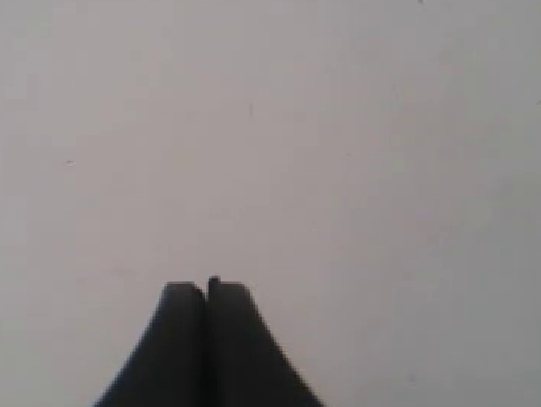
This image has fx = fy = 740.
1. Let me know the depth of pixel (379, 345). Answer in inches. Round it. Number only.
10
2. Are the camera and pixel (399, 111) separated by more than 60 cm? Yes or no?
No.
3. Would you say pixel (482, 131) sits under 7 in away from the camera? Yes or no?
No.
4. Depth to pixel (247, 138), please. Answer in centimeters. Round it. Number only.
33
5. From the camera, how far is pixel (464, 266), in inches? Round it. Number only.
11
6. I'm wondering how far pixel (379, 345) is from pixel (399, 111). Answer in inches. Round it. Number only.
5
